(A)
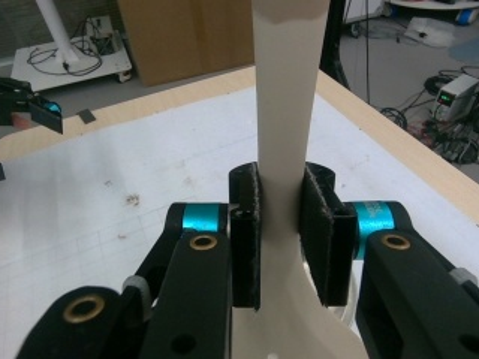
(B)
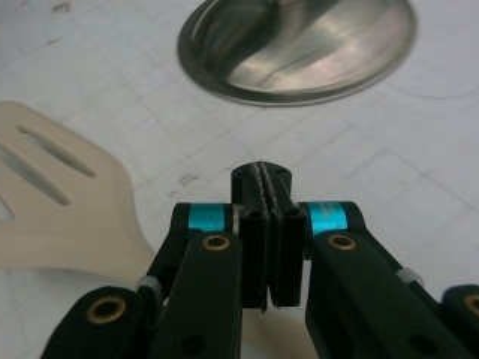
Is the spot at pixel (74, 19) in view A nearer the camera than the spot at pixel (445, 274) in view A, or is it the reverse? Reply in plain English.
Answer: The spot at pixel (445, 274) in view A sits closer.
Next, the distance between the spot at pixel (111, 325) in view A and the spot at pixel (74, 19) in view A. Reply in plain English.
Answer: They're about 8.4 feet apart.
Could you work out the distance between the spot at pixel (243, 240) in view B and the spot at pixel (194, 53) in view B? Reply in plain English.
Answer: That's roughly 0.5 feet.
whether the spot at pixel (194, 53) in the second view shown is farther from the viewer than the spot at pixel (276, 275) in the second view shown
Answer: yes
